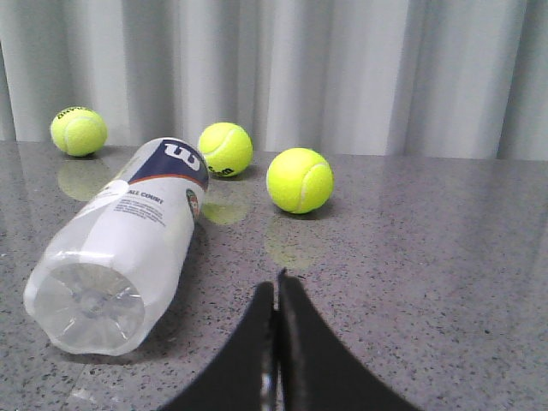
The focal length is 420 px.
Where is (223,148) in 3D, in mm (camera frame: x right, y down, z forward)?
(-56, -56, 500)

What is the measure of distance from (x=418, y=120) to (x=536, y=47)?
0.620 feet

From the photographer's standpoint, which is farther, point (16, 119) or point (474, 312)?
point (16, 119)

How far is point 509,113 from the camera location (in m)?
0.659

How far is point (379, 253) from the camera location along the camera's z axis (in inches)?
14.14

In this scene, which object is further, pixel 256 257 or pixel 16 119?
pixel 16 119

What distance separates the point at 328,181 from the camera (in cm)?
41.8

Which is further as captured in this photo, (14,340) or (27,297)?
(14,340)

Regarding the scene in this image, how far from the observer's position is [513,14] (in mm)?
589

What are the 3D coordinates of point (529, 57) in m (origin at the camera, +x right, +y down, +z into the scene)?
(0.381, -0.203, 0.627)

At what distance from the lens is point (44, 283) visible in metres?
0.218

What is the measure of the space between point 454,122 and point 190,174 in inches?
18.85

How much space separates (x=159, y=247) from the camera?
245mm

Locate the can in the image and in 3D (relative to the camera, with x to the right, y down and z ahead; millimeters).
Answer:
[128,245], at (-76, 27, 227)

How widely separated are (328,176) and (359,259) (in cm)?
10.1

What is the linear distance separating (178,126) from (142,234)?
467mm

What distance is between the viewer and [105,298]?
0.726 feet

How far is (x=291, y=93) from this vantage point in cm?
63.8
